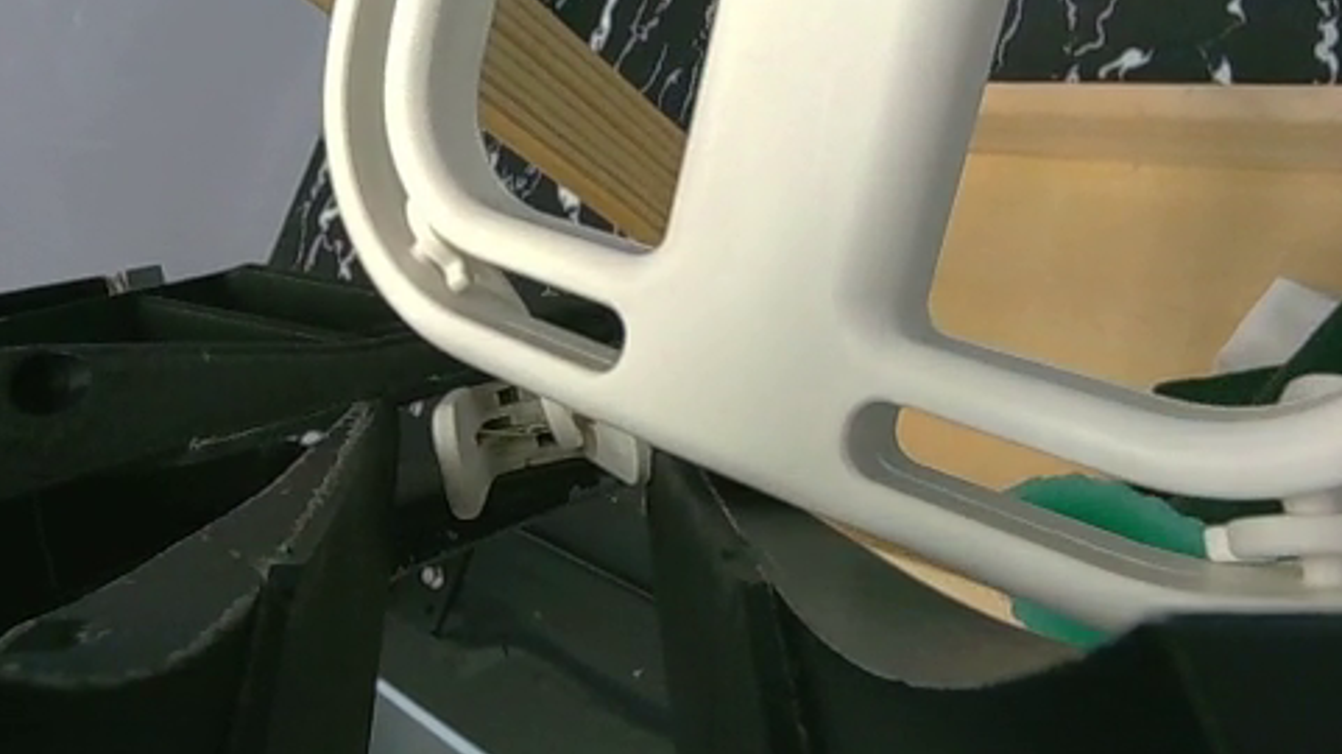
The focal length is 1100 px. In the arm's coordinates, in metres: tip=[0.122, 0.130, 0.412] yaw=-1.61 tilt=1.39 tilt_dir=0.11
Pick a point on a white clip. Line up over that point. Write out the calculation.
White clip: pixel (498, 428)
Where the gripper would land: (1195, 683)
Gap right in the picture ~ -0.010 m
Gap up in the picture ~ 0.005 m
Picture right, in the arm's axes = (cos(yaw), sin(yaw)) = (cos(-1.61), sin(-1.61)) = (-0.039, -0.999)
Picture up, in the arm's axes = (-sin(yaw), cos(yaw)) = (0.999, -0.039)
Move = gap right * picture right + gap up * picture up = -0.010 * (-0.039, -0.999) + 0.005 * (0.999, -0.039) = (0.005, 0.010) m
Target = tip + move = (0.122, 0.130) + (0.005, 0.010) = (0.127, 0.140) m
Distance to move = sqrt(0.005**2 + 0.010**2) = 0.011 m
Lined up already (within 0.02 m)? 0.011 < 0.02, so yes
